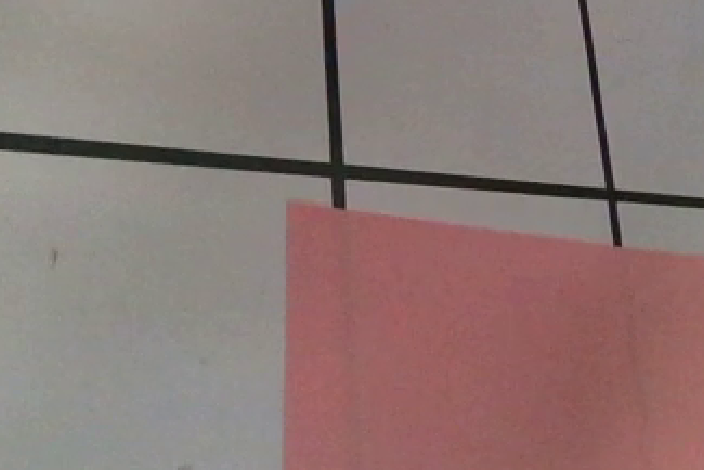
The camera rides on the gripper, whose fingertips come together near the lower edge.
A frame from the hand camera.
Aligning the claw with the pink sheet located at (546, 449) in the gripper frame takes 2 in to the right and 4 in down.
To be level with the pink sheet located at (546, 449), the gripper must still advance 4 in.
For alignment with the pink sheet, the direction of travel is right.
